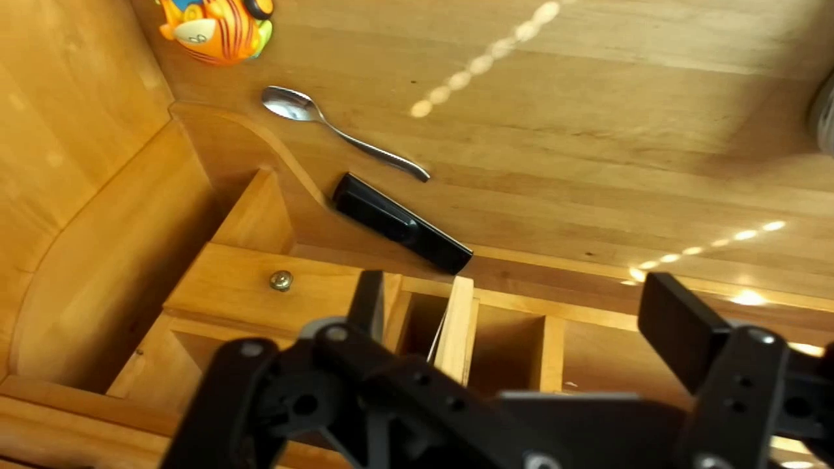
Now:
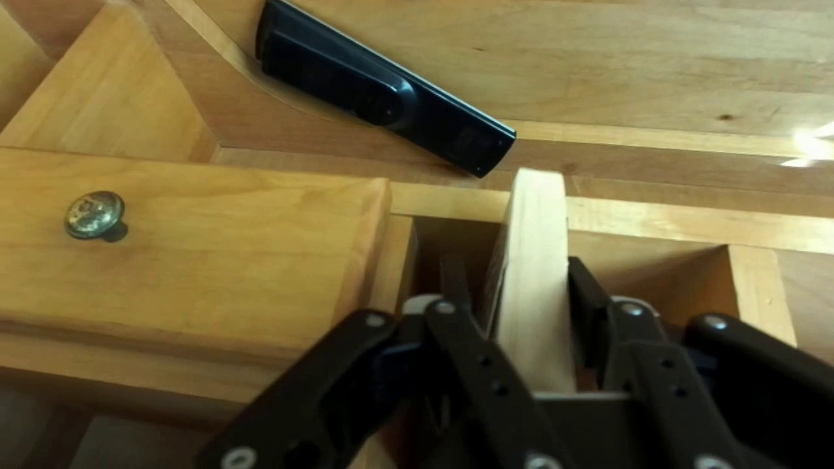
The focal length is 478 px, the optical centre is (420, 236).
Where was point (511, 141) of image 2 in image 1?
[469, 256]
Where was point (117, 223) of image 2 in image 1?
[290, 284]
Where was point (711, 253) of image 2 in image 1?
[539, 319]
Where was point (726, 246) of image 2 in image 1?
[545, 316]
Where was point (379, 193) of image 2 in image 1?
[398, 280]
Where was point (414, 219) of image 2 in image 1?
[412, 293]
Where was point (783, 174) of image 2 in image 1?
[623, 288]
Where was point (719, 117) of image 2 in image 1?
[585, 253]
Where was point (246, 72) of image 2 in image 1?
[325, 207]
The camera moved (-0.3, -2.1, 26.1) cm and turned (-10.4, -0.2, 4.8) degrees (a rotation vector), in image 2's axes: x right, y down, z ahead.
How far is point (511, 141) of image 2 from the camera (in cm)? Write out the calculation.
Match in image 1: (469, 256)
Lens distortion: small
With the camera's turn undone = (469, 256) rotated by (10.4, 0.2, -4.8) degrees = (469, 165)
Shift in x = 469 - 511 = -42 px
Pixels from centre = 469 - 420 = 49 px
Depth = (focal length * move right - pixels from centre * move ahead) / shift = (478 * (-0.3) - 49 * 26.1) / (-42) = (-143.4 - 1278.9) / (-42) = -1422.3 / (-42) = 33.9 cm
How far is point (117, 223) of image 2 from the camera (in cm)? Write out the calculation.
Match in image 1: (290, 284)
Lens distortion: small
With the camera's turn undone = (290, 284) rotated by (10.4, 0.2, -4.8) degrees = (293, 208)
Shift in x = 293 - 117 = 176 px
Pixels from centre = 293 - 420 = -127 px
Depth = (focal length * move right - pixels from centre * move ahead) / shift = (478 * (-0.3) - (-127) * 26.1) / 176 = (-143.4 - (-3314.7)) / 176 = 3171.3 / 176 = 18.0 cm
